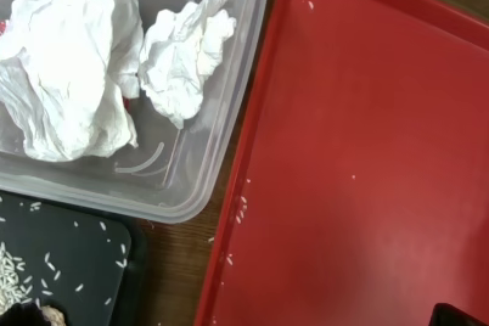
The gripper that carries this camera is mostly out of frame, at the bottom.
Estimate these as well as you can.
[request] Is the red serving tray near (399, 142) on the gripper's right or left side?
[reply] Right, I think.
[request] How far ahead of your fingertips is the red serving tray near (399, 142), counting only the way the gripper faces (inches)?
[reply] Around 9.8 inches forward.
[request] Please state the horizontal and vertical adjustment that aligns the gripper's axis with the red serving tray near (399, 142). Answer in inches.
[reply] It's 5.4 inches right and 1.7 inches down.
